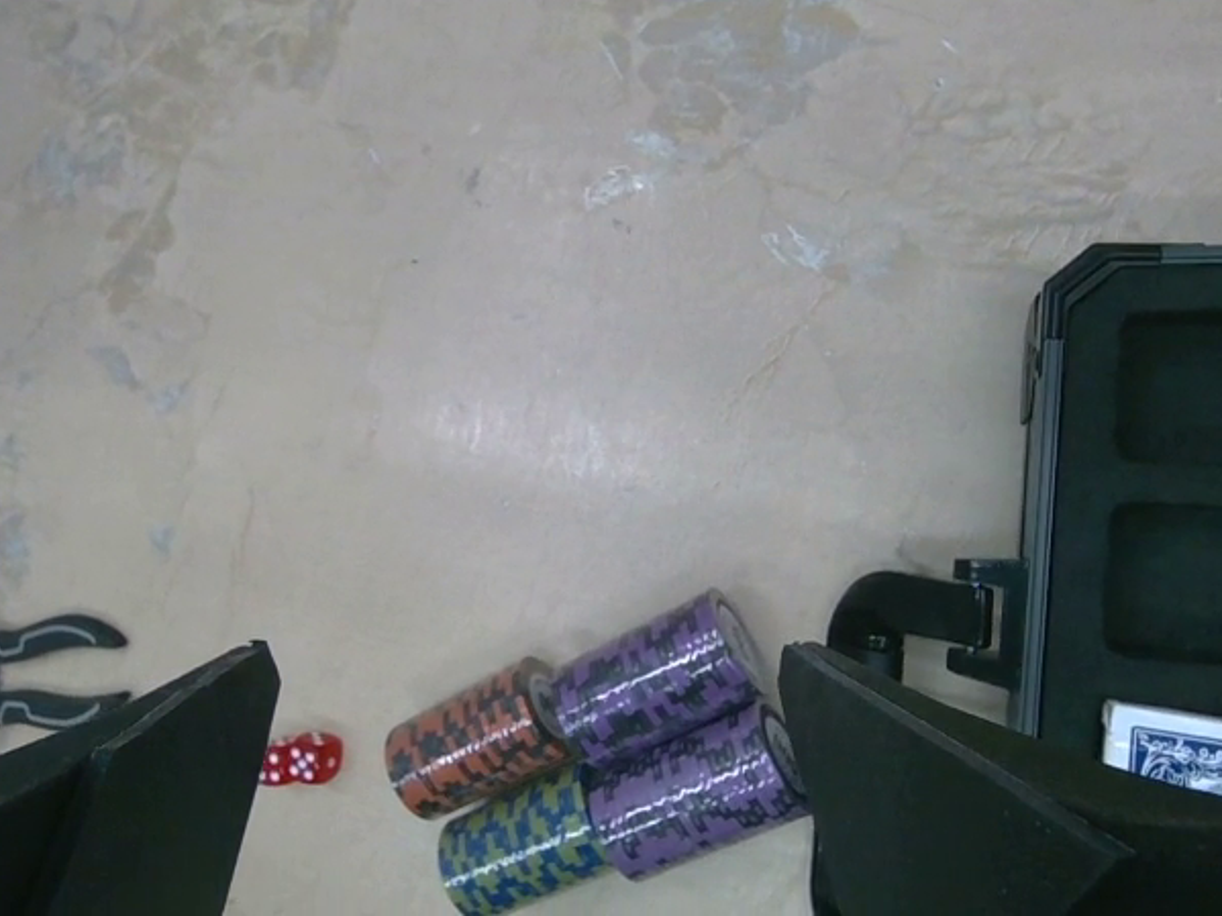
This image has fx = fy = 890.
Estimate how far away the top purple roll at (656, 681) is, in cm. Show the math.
Physical span ≈ 3.8 cm
Endpoints: (631, 631), (682, 733)
Span in pixels = √((682 - 631)² + (733 - 631)²) = 114 px
Distance from the camera = focal length × physical span / span in pixels = 890 × 3.8 / 114 = 29.7 cm
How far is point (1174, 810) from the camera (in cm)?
6.7
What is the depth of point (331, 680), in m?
0.40
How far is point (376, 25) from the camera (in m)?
0.40
